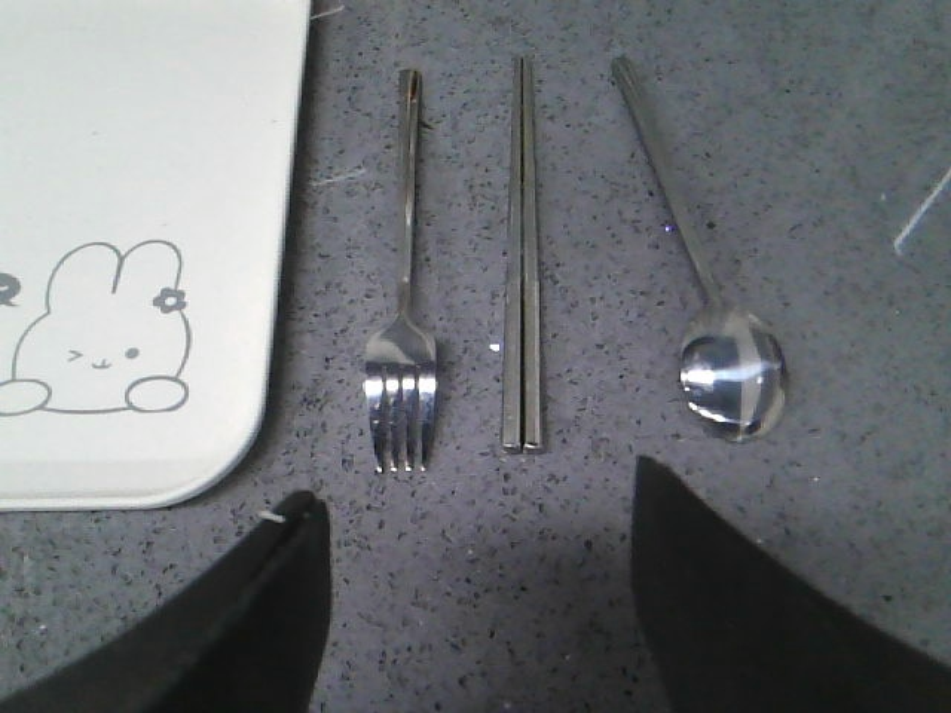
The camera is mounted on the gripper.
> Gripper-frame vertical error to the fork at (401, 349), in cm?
2.2 centimetres down
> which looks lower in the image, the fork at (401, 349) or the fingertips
the fingertips
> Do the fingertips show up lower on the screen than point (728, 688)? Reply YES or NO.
NO
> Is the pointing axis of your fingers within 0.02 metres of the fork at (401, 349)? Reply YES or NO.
NO
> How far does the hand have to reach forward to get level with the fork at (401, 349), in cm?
13.8 centimetres
